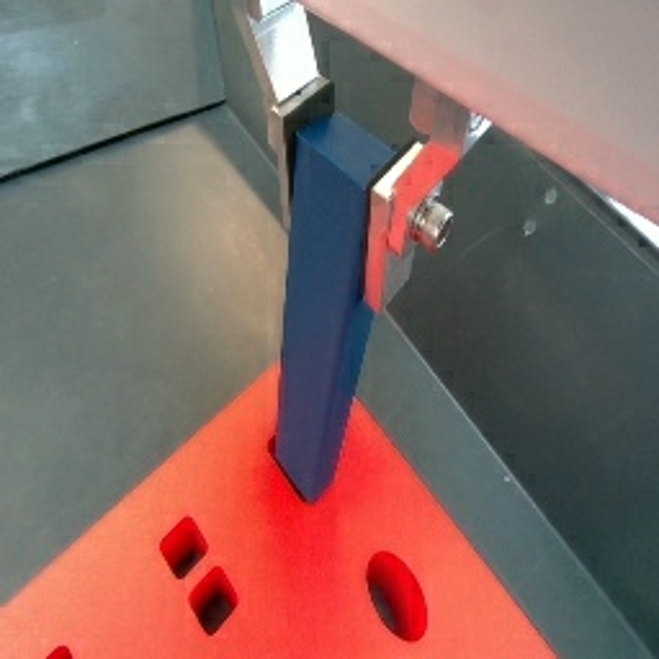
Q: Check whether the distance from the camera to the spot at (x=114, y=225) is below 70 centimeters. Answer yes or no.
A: yes
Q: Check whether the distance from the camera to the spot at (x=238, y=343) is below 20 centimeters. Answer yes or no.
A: no
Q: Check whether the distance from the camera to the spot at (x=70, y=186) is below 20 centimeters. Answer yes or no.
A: no
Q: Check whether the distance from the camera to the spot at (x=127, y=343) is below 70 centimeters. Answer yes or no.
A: yes
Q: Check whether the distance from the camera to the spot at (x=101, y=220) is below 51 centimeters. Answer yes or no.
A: yes
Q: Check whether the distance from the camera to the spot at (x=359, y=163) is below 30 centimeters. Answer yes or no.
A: yes
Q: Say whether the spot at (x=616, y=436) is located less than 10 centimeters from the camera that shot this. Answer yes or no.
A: no
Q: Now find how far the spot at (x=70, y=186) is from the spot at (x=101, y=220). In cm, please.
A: 4 centimeters
